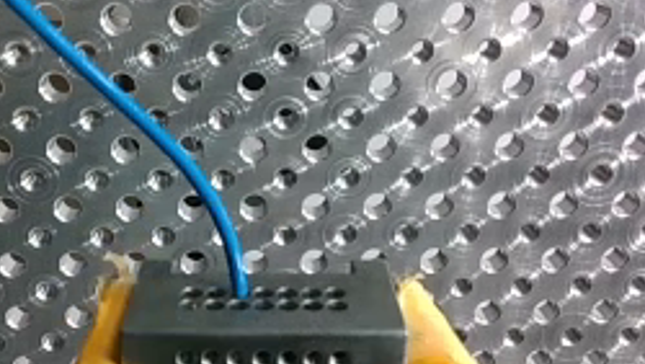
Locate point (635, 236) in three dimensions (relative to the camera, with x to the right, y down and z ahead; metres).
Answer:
(0.103, 0.018, 0.268)

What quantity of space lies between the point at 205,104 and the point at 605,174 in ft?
0.42

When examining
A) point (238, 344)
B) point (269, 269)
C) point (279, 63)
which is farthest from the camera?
point (269, 269)

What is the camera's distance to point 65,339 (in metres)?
0.26

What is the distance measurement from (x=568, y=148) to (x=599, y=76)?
24 mm

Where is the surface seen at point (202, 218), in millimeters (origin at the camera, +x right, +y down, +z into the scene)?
(-39, 12, 250)

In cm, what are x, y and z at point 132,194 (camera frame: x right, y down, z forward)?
(-6.1, 0.4, 24.5)

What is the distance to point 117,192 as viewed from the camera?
9.58 inches

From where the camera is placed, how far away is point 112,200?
24.4cm

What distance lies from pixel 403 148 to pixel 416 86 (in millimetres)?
20

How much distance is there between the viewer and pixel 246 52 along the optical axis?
23.2 cm

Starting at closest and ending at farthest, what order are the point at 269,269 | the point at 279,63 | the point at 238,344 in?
the point at 238,344 → the point at 279,63 → the point at 269,269

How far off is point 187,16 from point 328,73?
4.6cm

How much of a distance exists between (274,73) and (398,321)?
134mm

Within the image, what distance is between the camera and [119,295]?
12.5cm

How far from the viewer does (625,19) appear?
0.24 meters

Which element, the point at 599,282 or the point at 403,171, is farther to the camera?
the point at 599,282

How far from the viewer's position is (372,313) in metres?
0.12

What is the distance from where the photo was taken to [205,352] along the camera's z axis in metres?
0.11

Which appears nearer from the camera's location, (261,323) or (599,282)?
(261,323)

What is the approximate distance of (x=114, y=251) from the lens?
0.25 metres

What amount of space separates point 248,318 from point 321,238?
0.468 feet

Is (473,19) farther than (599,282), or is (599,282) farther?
(599,282)
